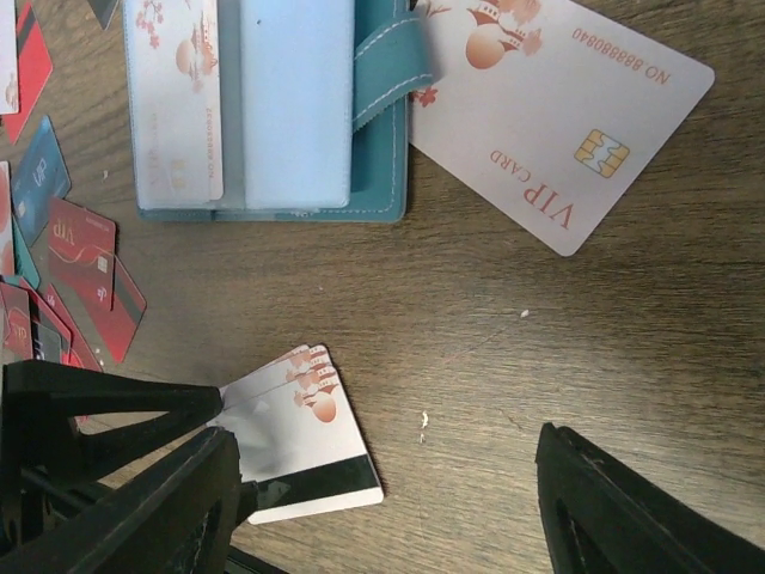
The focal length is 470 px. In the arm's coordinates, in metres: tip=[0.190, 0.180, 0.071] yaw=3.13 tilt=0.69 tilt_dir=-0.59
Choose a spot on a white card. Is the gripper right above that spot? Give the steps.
White card: at (554, 104)
Spot straight below the gripper: (498, 385)
Gap right in the picture ≈ 0.015 m
Gap up in the picture ≈ 0.081 m
Picture right, in the arm's axes = (cos(yaw), sin(yaw)) = (cos(3.13), sin(3.13)) = (-1.000, 0.012)
Picture up, in the arm's axes = (-sin(yaw), cos(yaw)) = (-0.012, -1.000)
Move = gap right × picture right + gap up × picture up = 0.015 × (-1.000, 0.012) + 0.081 × (-0.012, -1.000) = (-0.016, -0.081) m
Goal = tip + move = (0.190, 0.180) + (-0.016, -0.081) = (0.174, 0.099) m
Distance to move = √((-0.016)² + (-0.081)²) = 0.083 m
Lined up (within 0.02 m)? 0.083 ≥ 0.02, so no
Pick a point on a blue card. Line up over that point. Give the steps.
Blue card: at (41, 178)
Spot straight below the gripper: (498, 385)
Gap right in the picture ≈ -0.318 m
Gap up in the picture ≈ 0.088 m
Picture right, in the arm's axes = (cos(yaw), sin(yaw)) = (cos(3.13), sin(3.13)) = (-1.000, 0.012)
Picture up, in the arm's axes = (-sin(yaw), cos(yaw)) = (-0.012, -1.000)
Move = gap right × picture right + gap up × picture up = -0.318 × (-1.000, 0.012) + 0.088 × (-0.012, -1.000) = (0.317, -0.092) m
Goal = tip + move = (0.190, 0.180) + (0.317, -0.092) = (0.507, 0.088) m
Distance to move = √(0.317² + (-0.092)²) = 0.330 m
Already lined up (within 0.02 m)? 0.330 ≥ 0.02, so no
